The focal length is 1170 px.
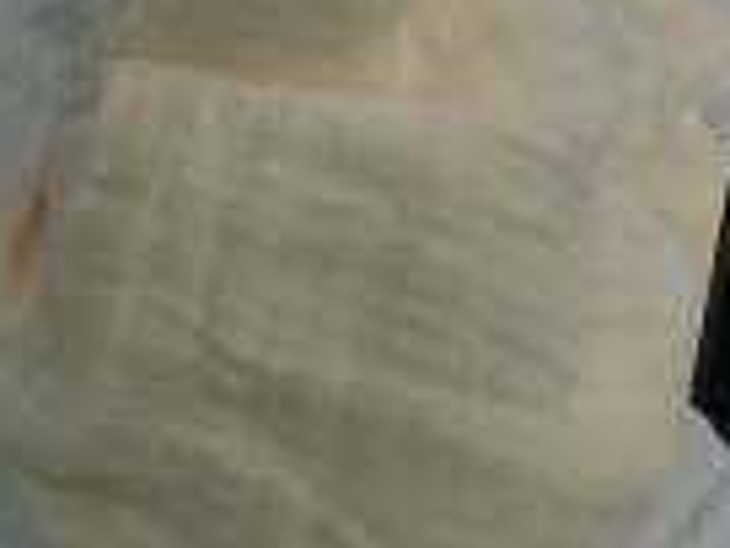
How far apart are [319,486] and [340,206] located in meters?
0.034

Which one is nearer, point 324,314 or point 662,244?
point 324,314

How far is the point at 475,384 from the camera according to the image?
0.146 meters

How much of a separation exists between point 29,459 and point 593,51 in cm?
9.3

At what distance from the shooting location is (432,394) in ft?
0.475

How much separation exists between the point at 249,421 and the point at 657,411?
5.3cm

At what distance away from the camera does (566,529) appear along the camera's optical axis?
5.89 inches

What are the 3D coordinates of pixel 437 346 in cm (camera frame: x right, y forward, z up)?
(0.8, 14.5, -0.8)

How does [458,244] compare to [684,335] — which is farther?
[684,335]

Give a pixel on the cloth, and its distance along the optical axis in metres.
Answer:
[346, 351], 0.143 metres

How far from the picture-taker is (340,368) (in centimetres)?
14.3

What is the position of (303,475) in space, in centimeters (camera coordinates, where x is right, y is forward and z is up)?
(-0.8, 14.5, -2.4)

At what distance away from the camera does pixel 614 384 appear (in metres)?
0.158

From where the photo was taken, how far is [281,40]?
0.143 m

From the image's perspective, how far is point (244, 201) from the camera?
140 millimetres

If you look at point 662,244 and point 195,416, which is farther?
point 662,244

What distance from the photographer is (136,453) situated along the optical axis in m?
0.145

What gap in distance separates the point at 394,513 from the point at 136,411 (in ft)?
0.107
